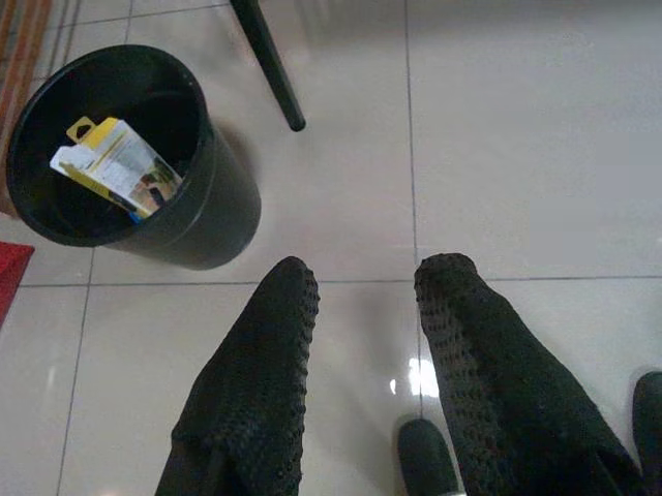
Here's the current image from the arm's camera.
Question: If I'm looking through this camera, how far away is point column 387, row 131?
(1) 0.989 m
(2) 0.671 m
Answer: (2) 0.671 m

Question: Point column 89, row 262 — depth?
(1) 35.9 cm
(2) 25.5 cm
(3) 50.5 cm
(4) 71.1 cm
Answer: (4) 71.1 cm

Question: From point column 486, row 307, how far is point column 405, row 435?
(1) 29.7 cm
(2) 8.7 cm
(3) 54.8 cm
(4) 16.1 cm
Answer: (3) 54.8 cm

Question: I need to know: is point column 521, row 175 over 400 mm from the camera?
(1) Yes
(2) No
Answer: (1) Yes

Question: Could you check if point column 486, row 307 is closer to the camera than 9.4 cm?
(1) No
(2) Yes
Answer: (2) Yes

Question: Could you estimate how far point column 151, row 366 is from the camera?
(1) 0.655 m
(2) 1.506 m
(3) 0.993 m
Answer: (1) 0.655 m

